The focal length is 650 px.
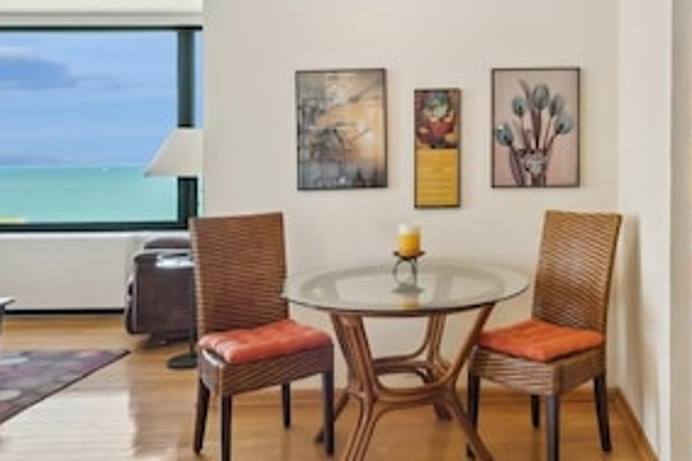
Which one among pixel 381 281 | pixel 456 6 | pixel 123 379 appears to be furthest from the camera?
pixel 123 379

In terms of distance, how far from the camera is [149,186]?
594cm

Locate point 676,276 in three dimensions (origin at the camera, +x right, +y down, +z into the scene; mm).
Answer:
(1189, 173, 2176)

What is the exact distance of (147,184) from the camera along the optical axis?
595 centimetres

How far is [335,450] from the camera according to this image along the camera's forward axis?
2.98m

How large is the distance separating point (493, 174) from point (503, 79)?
1.59 ft

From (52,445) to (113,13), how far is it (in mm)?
3404

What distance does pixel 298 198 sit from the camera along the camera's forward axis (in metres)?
3.48

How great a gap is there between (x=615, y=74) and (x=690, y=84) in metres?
1.03

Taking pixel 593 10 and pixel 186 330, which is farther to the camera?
pixel 186 330

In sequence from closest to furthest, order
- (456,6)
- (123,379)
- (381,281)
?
1. (381,281)
2. (456,6)
3. (123,379)

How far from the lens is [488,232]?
3284 mm

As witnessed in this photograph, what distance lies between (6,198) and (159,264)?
214 cm

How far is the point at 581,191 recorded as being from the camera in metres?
3.16

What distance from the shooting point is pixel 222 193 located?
3536 mm

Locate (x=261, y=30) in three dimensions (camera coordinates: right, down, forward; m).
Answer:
(-0.39, -1.02, 3.44)

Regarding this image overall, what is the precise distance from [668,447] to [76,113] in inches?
214

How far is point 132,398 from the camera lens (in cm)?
390

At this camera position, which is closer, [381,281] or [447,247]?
[381,281]

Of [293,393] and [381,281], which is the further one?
[293,393]

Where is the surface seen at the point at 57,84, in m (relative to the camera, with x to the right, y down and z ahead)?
(-2.28, -1.25, 6.13)

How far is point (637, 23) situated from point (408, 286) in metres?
1.54

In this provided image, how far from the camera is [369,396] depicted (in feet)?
8.48
